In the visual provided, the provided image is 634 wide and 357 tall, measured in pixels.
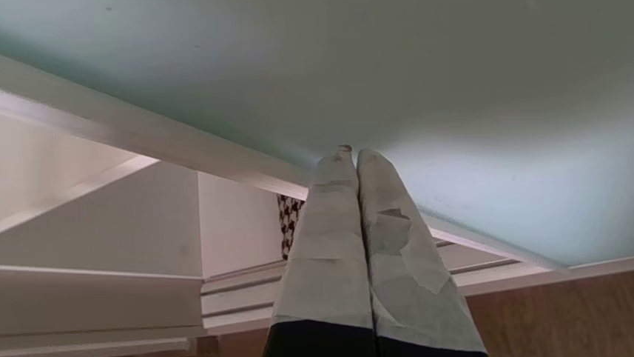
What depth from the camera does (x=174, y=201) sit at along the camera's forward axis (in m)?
0.918

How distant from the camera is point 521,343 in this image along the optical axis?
66.6cm

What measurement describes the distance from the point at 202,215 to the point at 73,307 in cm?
30.7

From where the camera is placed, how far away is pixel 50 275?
70.4 cm

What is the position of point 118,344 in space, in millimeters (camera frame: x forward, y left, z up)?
(752, 319, -265)

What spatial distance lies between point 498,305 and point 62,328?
644mm

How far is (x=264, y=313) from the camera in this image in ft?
2.740

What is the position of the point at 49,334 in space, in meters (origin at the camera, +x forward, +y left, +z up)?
(0.674, 0.387, -0.225)

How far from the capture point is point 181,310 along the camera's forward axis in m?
0.881

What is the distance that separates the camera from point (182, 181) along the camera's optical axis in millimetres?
950

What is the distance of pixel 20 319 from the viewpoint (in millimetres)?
650

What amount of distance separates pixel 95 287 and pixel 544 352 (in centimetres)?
67.8

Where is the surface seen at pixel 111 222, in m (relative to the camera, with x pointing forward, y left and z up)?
(0.791, 0.345, -0.074)

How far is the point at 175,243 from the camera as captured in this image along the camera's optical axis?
89.5 cm

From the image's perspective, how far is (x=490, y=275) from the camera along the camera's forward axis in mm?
646
